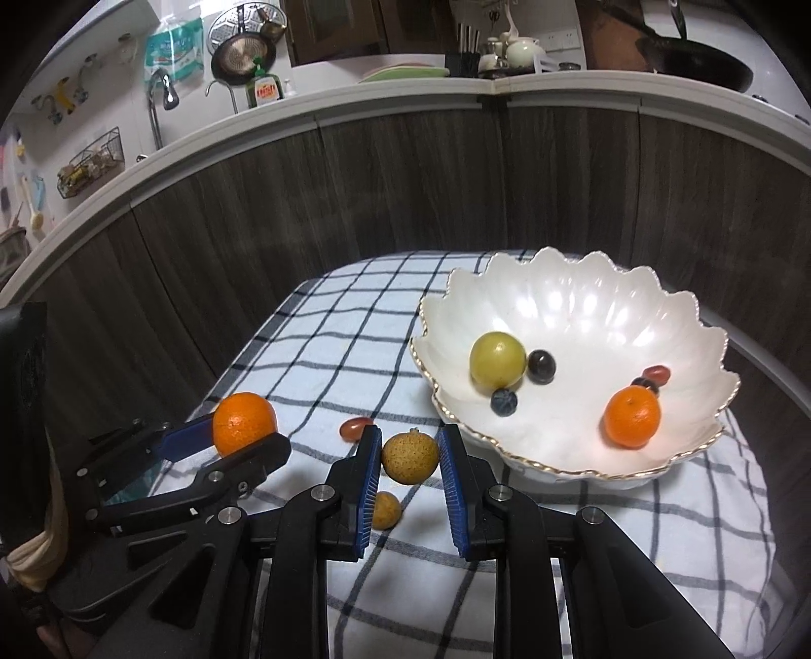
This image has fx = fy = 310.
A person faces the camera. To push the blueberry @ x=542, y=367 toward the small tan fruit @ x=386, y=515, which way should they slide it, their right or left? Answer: right
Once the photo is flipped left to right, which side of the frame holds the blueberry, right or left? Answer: left
